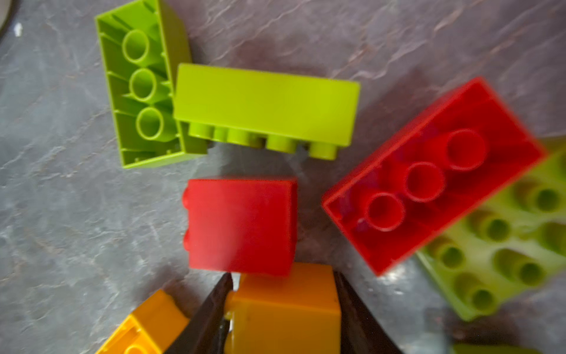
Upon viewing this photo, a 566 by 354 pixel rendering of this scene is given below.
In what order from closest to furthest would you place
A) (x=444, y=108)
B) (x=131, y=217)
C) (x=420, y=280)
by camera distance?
(x=444, y=108) < (x=420, y=280) < (x=131, y=217)

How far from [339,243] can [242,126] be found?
68 millimetres

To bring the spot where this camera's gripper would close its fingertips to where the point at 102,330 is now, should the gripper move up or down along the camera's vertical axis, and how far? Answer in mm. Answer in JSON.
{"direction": "down", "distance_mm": 41}

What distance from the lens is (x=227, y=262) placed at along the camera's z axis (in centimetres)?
7.2

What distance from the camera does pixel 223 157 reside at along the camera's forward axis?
104 mm

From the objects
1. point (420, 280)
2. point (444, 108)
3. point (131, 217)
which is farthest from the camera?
point (131, 217)

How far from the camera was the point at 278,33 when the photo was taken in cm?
9.6

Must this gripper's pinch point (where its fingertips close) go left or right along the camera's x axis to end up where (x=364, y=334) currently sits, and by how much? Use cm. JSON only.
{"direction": "right", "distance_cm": 2.7}

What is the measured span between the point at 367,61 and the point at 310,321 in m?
0.101

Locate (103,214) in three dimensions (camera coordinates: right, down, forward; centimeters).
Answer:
(-10.5, 2.4, 11.8)

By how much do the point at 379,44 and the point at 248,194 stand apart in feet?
0.278

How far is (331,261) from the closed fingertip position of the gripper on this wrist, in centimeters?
2.8

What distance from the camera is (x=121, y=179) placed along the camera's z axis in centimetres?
11.5

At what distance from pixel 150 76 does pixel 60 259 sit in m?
0.127

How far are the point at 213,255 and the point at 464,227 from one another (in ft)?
0.288

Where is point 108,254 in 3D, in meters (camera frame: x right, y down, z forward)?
(-0.103, 0.046, 0.119)

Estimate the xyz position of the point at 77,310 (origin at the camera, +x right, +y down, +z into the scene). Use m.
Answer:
(-0.127, 0.081, 0.124)

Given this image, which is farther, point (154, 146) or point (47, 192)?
point (47, 192)

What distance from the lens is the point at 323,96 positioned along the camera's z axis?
0.211 ft

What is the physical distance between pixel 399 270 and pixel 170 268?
0.118 m

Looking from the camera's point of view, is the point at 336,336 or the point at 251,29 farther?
the point at 251,29

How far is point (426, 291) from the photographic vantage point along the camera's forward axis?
0.089 metres

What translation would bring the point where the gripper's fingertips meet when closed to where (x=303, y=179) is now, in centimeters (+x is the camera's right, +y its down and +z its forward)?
(1.3, -4.7, 0.3)

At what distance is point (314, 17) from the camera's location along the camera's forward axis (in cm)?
9.3

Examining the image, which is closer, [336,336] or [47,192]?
[336,336]

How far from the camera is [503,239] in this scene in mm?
63

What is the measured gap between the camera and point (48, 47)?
0.120 m
